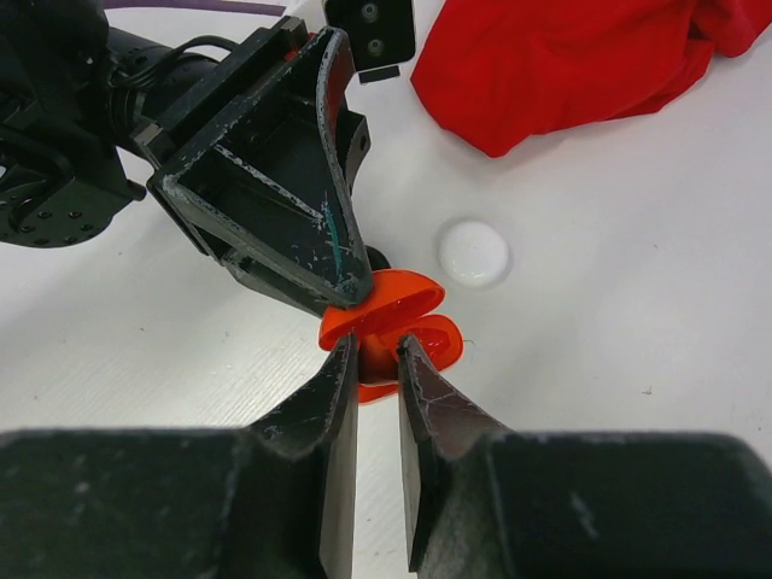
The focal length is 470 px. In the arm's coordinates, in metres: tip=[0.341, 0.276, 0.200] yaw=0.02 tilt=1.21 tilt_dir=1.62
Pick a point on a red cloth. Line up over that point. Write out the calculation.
Red cloth: at (510, 71)
Going straight down, the gripper lands at: (401, 398)
Gap right in the image ≈ 0.086 m
Gap up in the image ≈ 0.234 m
Image right, in the arm's axes = (cos(yaw), sin(yaw)) = (cos(0.02), sin(0.02)) = (1.000, 0.020)
Image up, in the arm's axes = (-sin(yaw), cos(yaw)) = (-0.020, 1.000)
Move = gap right * image right + gap up * image up = 0.086 * (1.000, 0.020) + 0.234 * (-0.020, 1.000) = (0.081, 0.236) m
Goal = tip + move = (0.341, 0.276) + (0.081, 0.236) = (0.422, 0.512) m
Distance to move = sqrt(0.081^2 + 0.236^2) = 0.250 m
Lined up already (within 0.02 m)? 0.250 >= 0.02, so no
